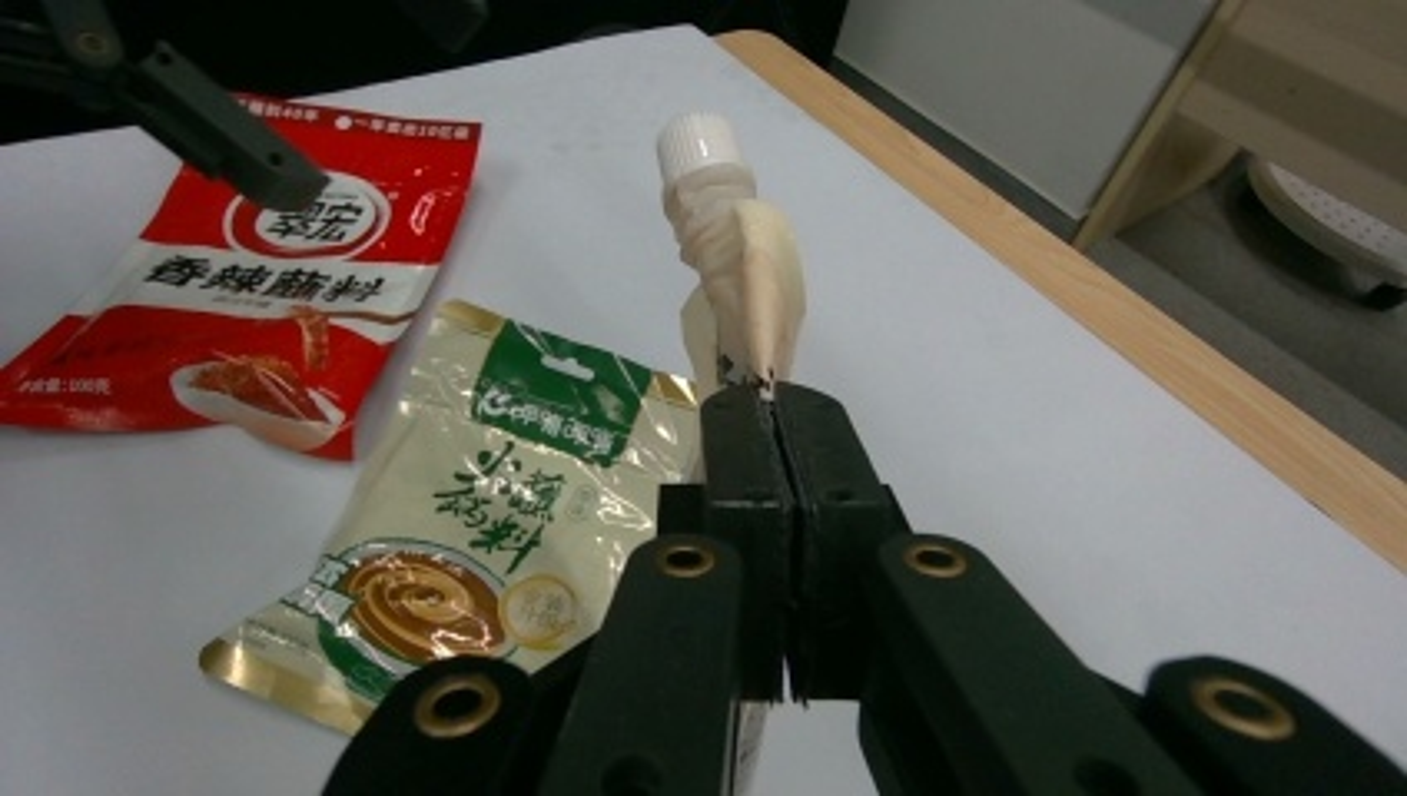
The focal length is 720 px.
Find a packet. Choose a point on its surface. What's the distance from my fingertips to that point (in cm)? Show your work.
Where the fingertips would meet: pixel (759, 439), depth: about 11.2 cm
Packet: pixel (496, 522), depth: about 28.3 cm
Ahead = object depth - fingertip depth = 28.3 - 11.2 = 17.1 cm
Right of the fingertips: about -9.0 cm
Down from the fingertips: about 4.3 cm
Distance = sqrt(ahead^2 + right^2 + down^2) = sqrt(17.1^2 + (-9.0)^2 + 4.3^2) = 19.8 cm
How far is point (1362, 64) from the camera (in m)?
1.014
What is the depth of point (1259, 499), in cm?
34.1
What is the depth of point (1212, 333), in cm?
134.8
